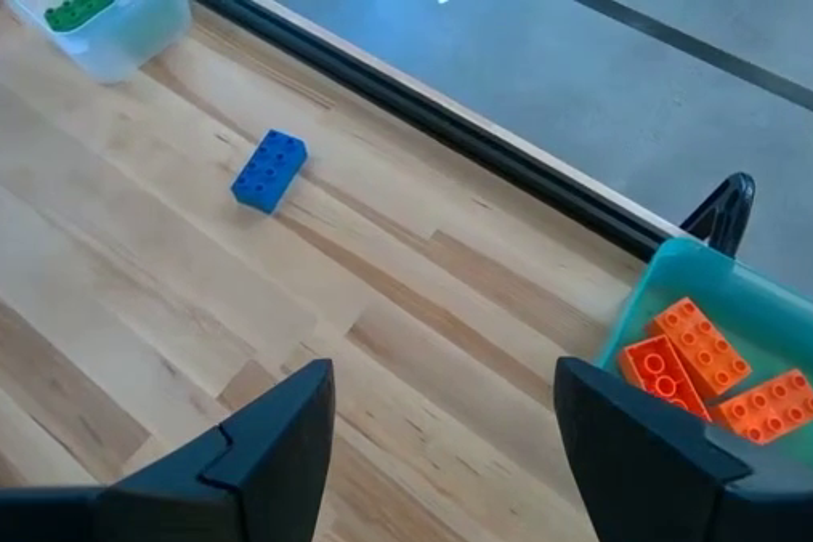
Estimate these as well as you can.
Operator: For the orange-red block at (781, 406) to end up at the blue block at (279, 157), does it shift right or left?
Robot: left
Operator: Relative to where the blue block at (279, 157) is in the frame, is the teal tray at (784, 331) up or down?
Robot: down
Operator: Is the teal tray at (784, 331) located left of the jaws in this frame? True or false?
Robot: false
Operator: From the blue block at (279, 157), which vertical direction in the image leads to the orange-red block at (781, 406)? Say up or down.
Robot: down
